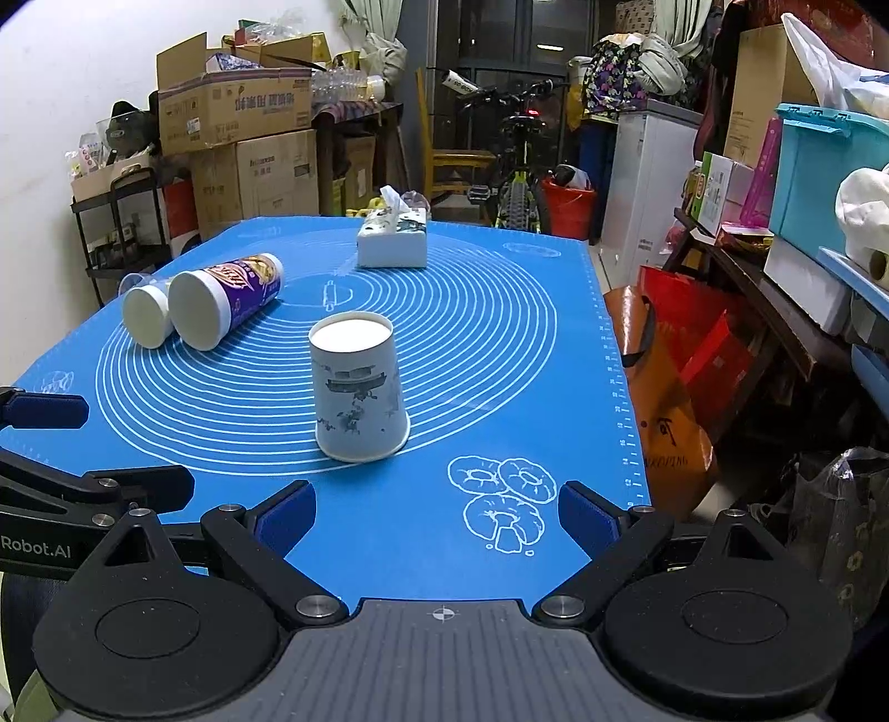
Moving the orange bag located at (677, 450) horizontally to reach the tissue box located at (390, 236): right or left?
left
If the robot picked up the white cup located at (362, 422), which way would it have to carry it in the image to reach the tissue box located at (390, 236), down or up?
up
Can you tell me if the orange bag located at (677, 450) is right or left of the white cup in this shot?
right
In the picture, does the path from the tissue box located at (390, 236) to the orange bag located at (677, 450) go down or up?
down
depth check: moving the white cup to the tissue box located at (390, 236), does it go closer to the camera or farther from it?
farther
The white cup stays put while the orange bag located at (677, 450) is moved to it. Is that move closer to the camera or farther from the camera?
closer
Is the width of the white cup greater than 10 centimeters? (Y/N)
N
